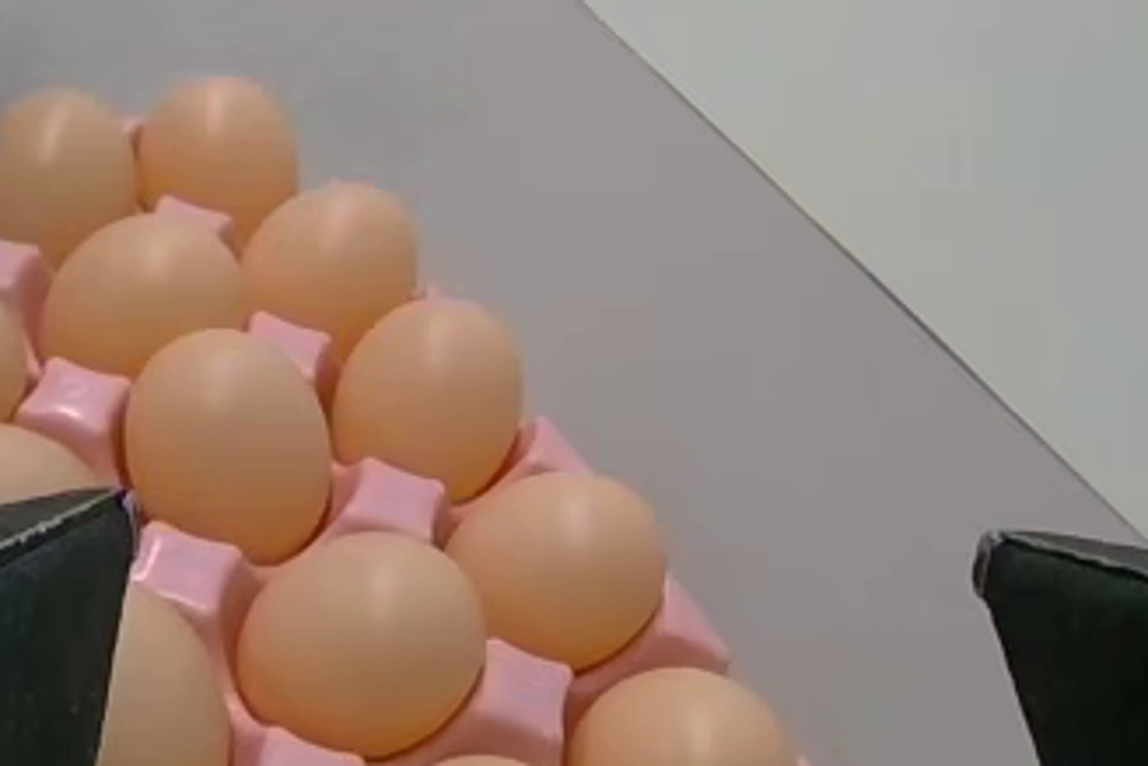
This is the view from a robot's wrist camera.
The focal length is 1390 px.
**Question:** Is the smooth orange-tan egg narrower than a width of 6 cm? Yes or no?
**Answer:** Yes

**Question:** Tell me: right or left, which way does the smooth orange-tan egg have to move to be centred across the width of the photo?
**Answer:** Right

